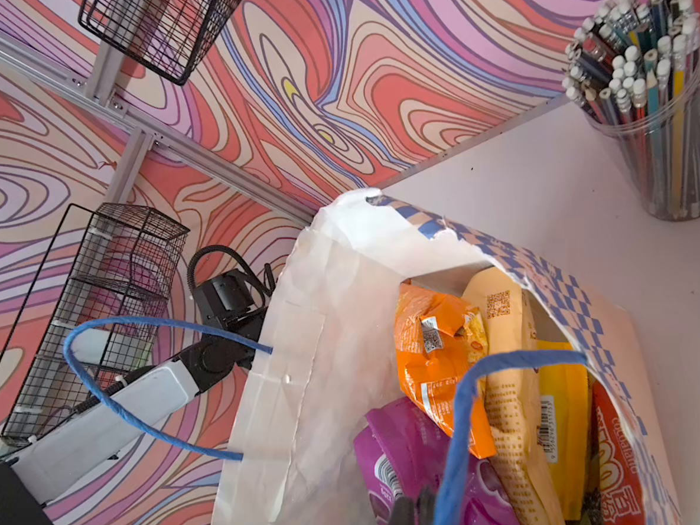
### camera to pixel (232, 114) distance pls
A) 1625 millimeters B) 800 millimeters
B

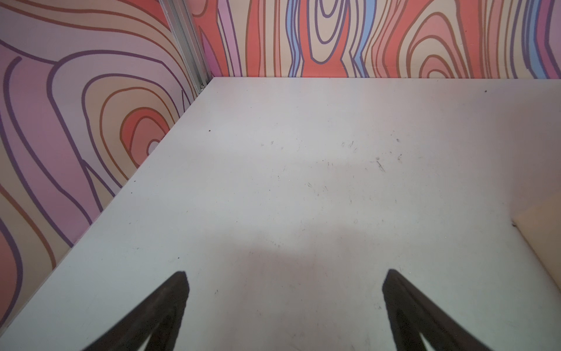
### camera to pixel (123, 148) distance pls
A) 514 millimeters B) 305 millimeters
B

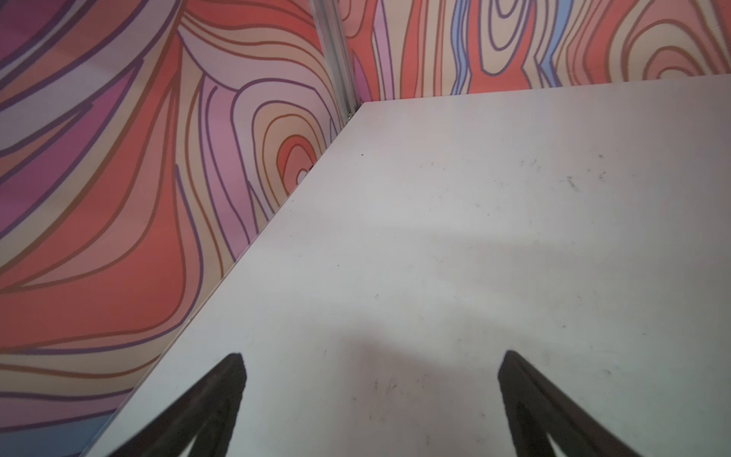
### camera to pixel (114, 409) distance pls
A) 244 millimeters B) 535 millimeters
A

